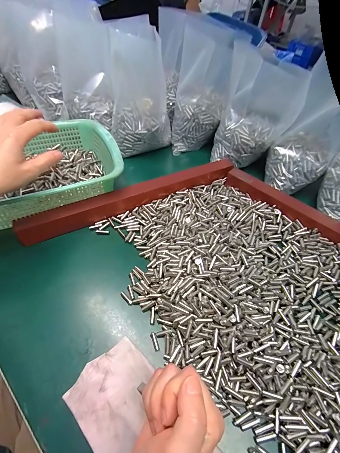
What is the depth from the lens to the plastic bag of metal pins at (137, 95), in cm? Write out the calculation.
Edge pixels: (128, 17), (143, 153)
Actual size parallel to the image plane ≈ 28.3 cm
Size in the image = √((143 − 128)² + (153 − 17)²) = 137 px
Focal length ≈ 230 px
Distance = focal length × actual size / size in the image = 230 × 28.3 / 137 = 47.5 cm
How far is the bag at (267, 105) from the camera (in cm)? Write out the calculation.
Edge pixels: (260, 49), (235, 166)
Actual size parallel to the image plane ≈ 23.2 cm
Size in the image = √((260 − 235)² + (166 − 49)²) = 120 px
Distance = focal length × actual size / size in the image = 230 × 23.2 / 120 = 44.5 cm
